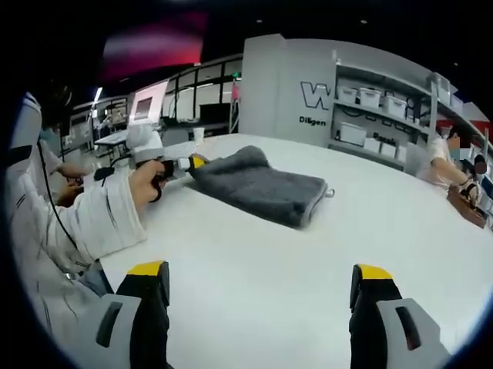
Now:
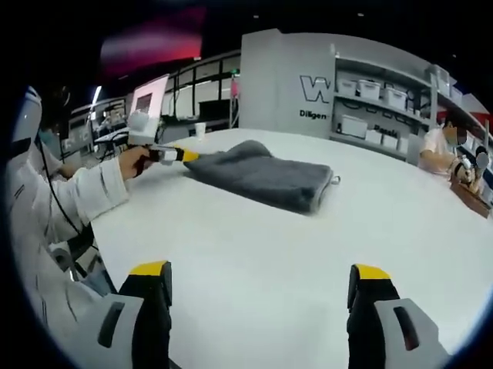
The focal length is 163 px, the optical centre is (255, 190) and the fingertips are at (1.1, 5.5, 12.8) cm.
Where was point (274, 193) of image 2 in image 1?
[268, 207]
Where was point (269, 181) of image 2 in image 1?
[264, 194]
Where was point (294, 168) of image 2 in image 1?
[289, 180]
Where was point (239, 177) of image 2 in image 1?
[236, 189]
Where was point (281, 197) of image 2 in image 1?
[275, 211]
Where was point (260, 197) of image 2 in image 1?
[255, 211]
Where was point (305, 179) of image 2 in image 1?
[299, 192]
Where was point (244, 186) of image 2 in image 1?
[240, 198]
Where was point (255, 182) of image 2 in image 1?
[250, 195]
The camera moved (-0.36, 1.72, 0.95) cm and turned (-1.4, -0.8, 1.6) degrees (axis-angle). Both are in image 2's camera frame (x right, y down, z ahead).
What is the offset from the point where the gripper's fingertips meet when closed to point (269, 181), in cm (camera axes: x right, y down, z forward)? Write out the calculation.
Match in image 1: (264, 194)
Lens distortion: too large to triangulate
Depth by eye ≈ 30.7 cm
Right of the camera = (x - centre x) × depth / focal length = (269 - 255) × 30.7 / 163 = 2.6 cm
Down from the camera = (y - centre y) × depth / focal length = (181 - 190) × 30.7 / 163 = -1.7 cm
From the fingertips = (right, down, depth) - fingertips = (2.6, -1.7, 30.7) - (1.1, 5.5, 12.8) = (1.5, -7.2, 17.9) cm
Would closing now pinch that exact spot? no
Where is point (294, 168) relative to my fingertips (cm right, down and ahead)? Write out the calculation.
Match in image 1: (289, 180)
Lens distortion: small
Corrected for the turn = (289, 180) rotated by (1.4, 0.8, -1.6) degrees = (291, 175)
Shift in y = 175 - 168 = 7 px, too small to triangulate
Depth by eye ≈ 36.1 cm
Right of the camera ≈ 8.8 cm
Down from the camera ≈ -4.9 cm
From the fingertips = (right, down, depth) - fingertips = (8.8, -4.9, 36.1) - (1.1, 5.5, 12.8) = (7.7, -10.4, 23.3) cm
Would closing now pinch that exact spot? no
